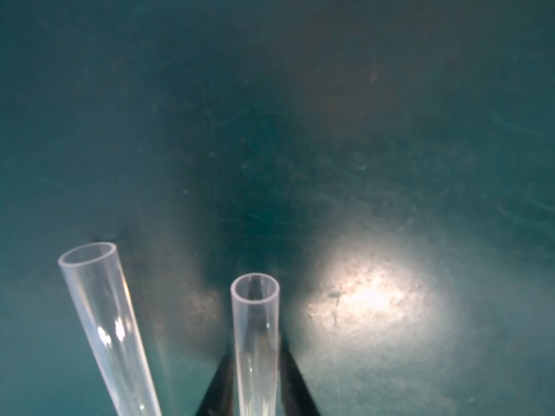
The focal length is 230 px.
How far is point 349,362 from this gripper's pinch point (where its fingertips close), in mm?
37

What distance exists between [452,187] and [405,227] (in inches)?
0.62

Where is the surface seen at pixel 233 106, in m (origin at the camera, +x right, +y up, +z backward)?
(-0.012, 0.025, -0.062)

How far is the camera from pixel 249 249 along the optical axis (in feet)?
0.250

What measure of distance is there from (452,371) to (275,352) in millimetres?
70

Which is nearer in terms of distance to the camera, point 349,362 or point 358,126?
point 358,126

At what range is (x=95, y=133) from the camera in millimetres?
63

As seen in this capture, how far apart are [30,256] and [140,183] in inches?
2.09

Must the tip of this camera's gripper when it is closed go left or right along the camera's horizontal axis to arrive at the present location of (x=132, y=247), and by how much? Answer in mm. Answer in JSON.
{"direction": "left", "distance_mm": 42}

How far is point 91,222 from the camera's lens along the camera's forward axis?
0.237 feet

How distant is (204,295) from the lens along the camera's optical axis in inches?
3.23

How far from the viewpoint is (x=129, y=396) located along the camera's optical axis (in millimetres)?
91

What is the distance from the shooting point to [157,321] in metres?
0.086

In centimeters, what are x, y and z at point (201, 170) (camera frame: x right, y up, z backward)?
(-2.3, 1.0, -6.7)

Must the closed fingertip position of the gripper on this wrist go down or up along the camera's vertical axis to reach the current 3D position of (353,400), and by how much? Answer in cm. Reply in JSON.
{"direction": "down", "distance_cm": 2.5}

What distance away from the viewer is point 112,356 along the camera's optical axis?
8.2 cm

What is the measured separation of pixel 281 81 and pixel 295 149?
1.6cm

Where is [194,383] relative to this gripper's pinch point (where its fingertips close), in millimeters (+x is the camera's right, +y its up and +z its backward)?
(-29, -19, -5)

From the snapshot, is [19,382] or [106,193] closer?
[106,193]

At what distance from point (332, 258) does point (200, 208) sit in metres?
0.045

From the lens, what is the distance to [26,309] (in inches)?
3.30

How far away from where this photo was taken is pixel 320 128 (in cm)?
6.4

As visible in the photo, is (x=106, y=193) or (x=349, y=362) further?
(x=349, y=362)

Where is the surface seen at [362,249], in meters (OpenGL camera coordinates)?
(0.027, -0.013, -0.077)
